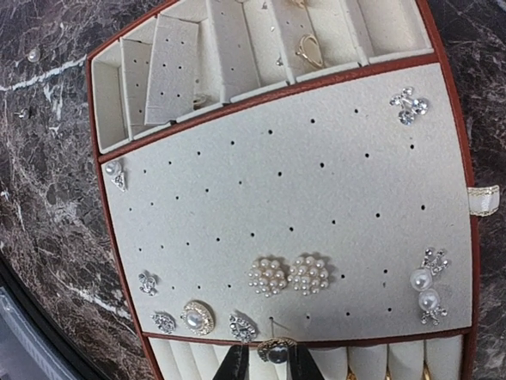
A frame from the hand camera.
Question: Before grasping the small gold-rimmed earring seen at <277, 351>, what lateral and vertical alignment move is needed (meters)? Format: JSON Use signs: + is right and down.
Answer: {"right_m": 0.003, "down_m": -0.009}

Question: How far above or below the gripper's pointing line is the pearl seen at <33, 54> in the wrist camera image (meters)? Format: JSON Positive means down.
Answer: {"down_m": -0.130}

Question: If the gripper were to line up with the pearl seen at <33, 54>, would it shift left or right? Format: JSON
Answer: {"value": "left"}

